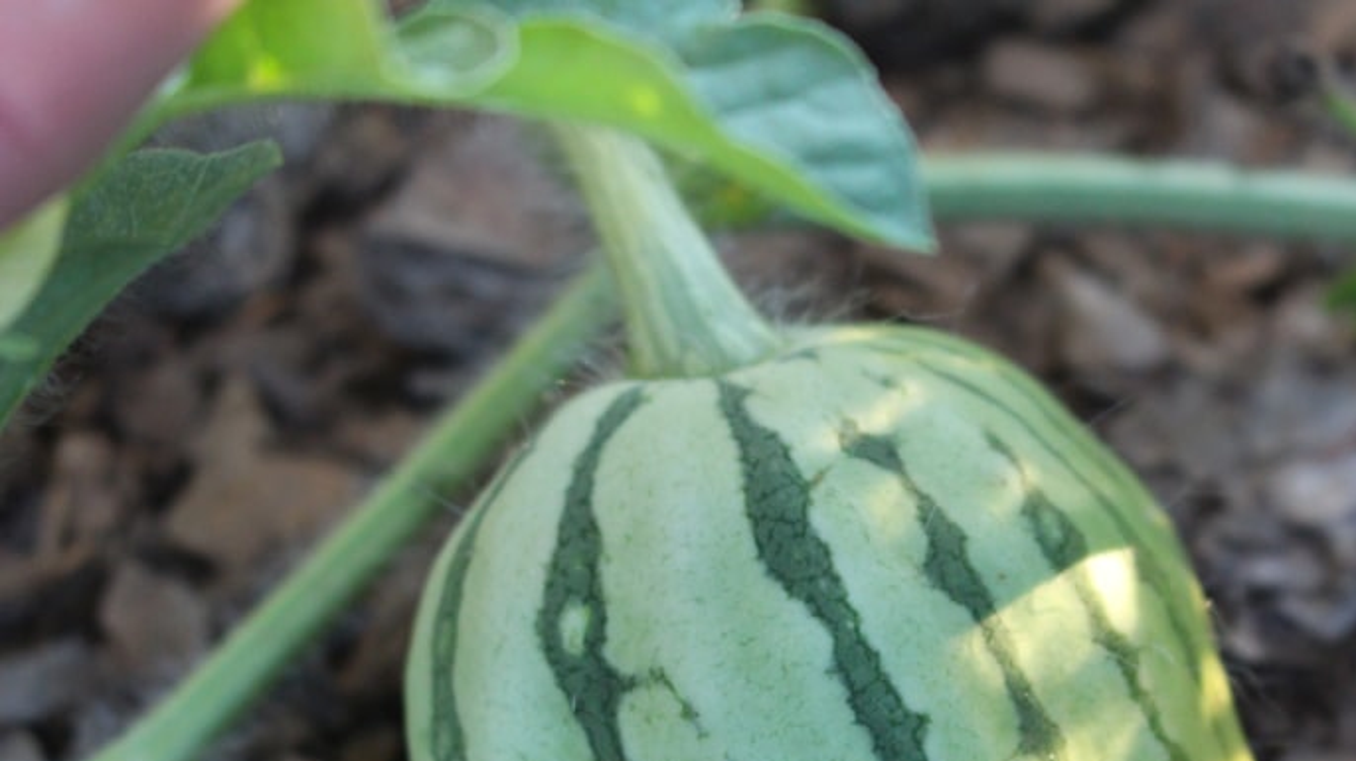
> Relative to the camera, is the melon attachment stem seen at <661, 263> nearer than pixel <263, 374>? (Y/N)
Y
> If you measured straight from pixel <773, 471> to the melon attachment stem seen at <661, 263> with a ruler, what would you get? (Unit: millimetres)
37 millimetres
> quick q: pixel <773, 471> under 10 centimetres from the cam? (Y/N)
N
